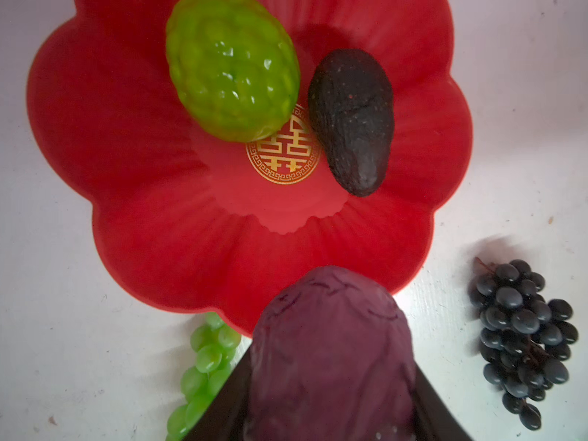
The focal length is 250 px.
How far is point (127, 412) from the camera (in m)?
0.205
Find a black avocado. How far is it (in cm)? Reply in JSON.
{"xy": [352, 118], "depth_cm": 15.2}
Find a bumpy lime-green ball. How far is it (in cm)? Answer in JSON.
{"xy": [232, 57], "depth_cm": 12.2}
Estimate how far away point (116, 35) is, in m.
0.135
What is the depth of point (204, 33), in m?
0.118
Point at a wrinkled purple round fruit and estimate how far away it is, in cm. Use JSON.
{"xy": [332, 360], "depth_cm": 6.4}
